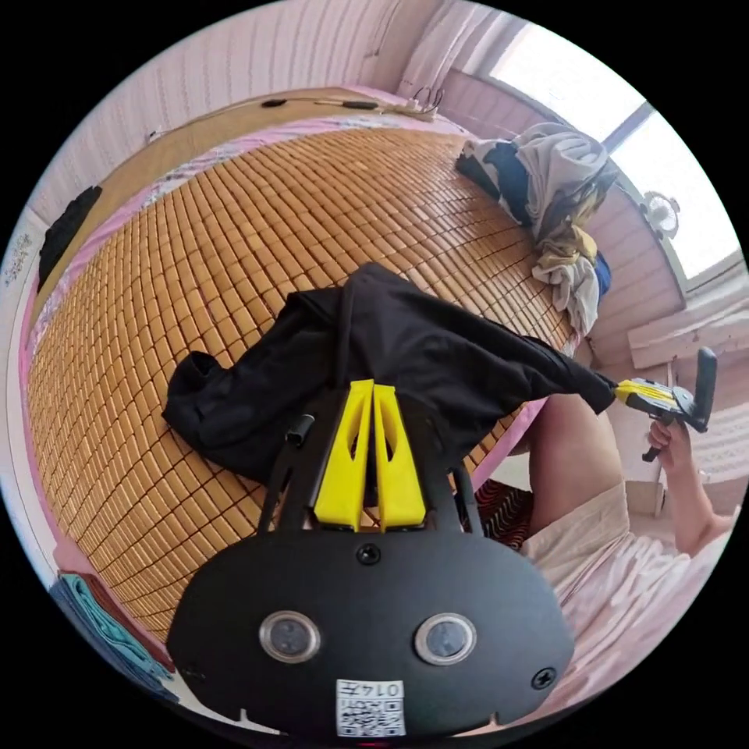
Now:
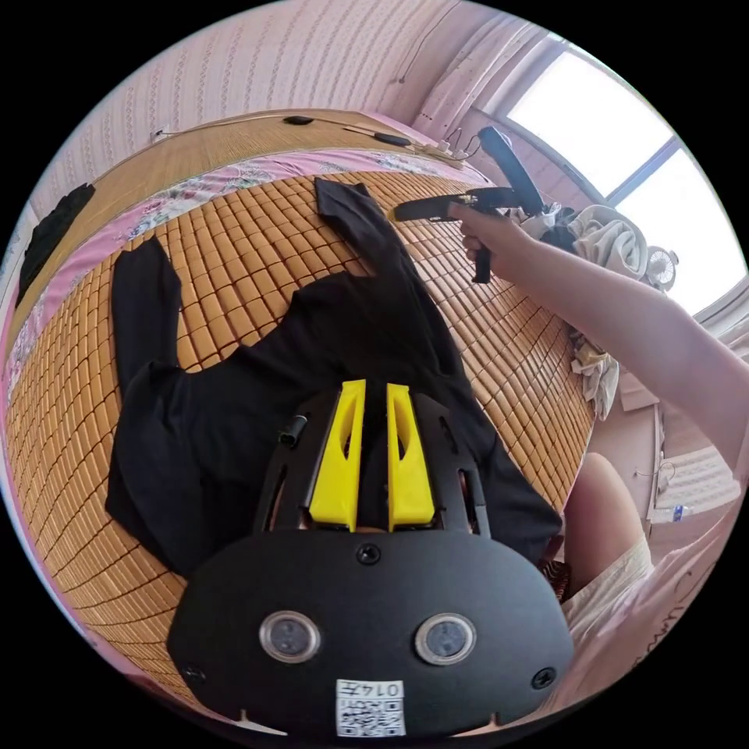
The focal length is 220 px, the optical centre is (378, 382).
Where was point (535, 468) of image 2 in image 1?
hidden
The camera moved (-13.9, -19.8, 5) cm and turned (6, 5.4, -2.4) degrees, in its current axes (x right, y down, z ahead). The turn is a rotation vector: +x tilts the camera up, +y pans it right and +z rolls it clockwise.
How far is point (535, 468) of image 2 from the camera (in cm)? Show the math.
In image 1: hidden, so can't triangulate
Estimated depth: about 35.3 cm
